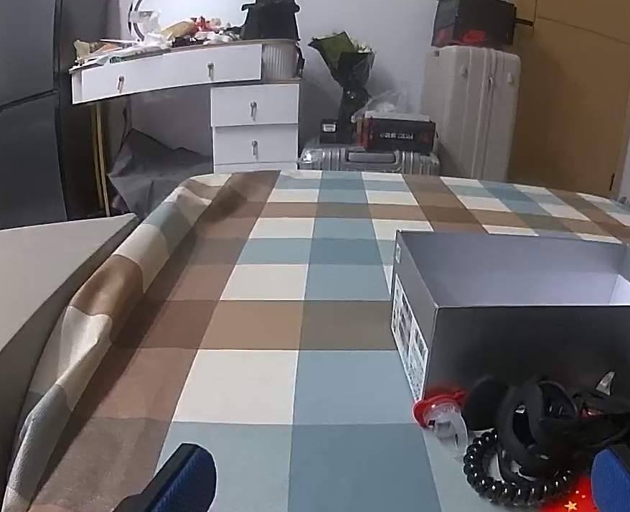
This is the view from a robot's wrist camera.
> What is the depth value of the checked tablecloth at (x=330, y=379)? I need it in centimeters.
approximately 23.9 centimeters
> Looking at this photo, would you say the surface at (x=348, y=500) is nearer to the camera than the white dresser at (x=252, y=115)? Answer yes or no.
yes
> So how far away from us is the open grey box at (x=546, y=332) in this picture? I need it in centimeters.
approximately 18.9 centimeters
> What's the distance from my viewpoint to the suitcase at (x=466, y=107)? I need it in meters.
approximately 1.543 meters
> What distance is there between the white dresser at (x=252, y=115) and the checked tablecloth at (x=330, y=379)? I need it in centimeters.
approximately 154.7 centimeters
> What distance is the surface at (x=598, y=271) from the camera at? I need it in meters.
approximately 0.277 meters
